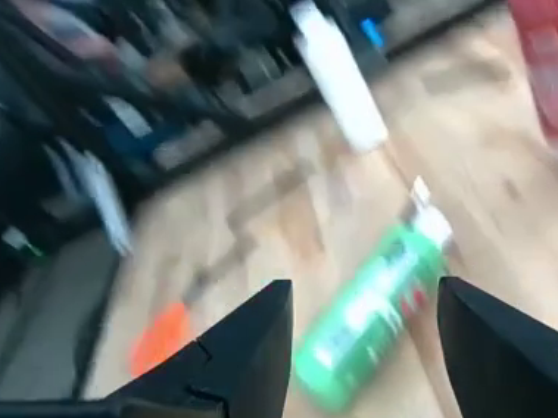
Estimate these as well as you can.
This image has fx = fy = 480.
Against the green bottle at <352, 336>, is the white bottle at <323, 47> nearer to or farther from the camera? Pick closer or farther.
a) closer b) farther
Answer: b)
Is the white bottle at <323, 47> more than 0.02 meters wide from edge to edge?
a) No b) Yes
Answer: b)
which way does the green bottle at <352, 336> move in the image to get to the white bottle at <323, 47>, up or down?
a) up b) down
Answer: a)
